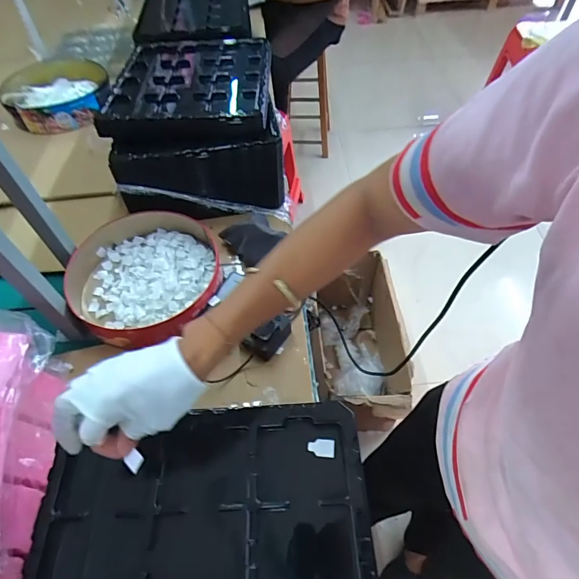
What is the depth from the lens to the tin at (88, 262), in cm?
77.7
